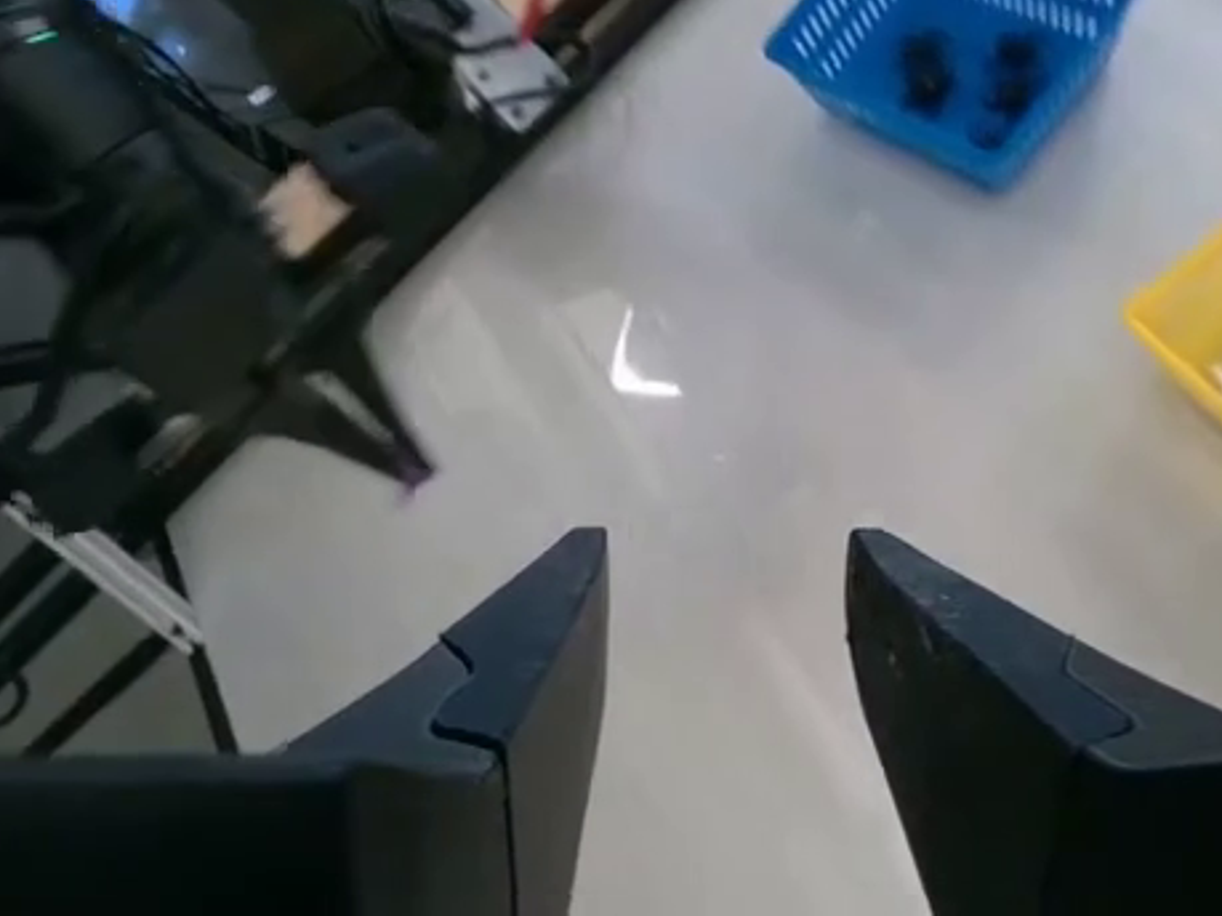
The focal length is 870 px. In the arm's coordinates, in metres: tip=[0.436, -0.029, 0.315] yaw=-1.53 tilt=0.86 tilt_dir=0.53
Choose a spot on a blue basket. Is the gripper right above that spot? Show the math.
Blue basket: at (1047, 1)
Going straight down, the gripper lands at: (1047, 718)
Gap right in the image ≈ 0.053 m
Gap up in the image ≈ 0.344 m
Image right, in the arm's axes = (cos(yaw), sin(yaw)) = (cos(-1.53), sin(-1.53)) = (0.041, -0.999)
Image up, in the arm's axes = (-sin(yaw), cos(yaw)) = (0.999, 0.041)
Move = gap right × image right + gap up × image up = 0.053 × (0.041, -0.999) + 0.344 × (0.999, 0.041) = (0.346, -0.039) m
New position = tip + move = (0.436, -0.029) + (0.346, -0.039) = (0.782, -0.068) m
Distance to move = √(0.346² + (-0.039)²) = 0.348 m
Lined up (within 0.02 m)? 0.348 ≥ 0.02, so no
